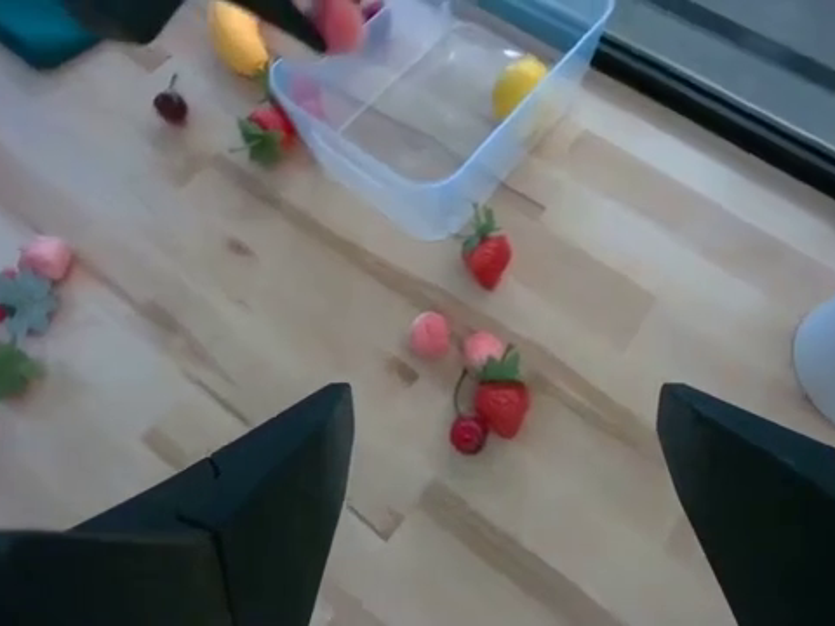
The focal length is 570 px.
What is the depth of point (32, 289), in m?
0.353
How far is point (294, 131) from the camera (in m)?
0.411
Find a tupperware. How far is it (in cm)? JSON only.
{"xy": [388, 103], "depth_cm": 42.3}
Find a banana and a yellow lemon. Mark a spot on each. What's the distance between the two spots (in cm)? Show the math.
Banana: pixel (249, 46), depth ≈ 41.5 cm
Yellow lemon: pixel (512, 84), depth ≈ 38.3 cm
Gap in the image plane ≈ 19.6 cm
Depth gap = 41.5 - 38.3 = 3.2 cm
Distance = √(gap in the image plane² + depth gap²) = √(19.6² + 3.2²) = 19.9 cm
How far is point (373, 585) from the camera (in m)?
0.307
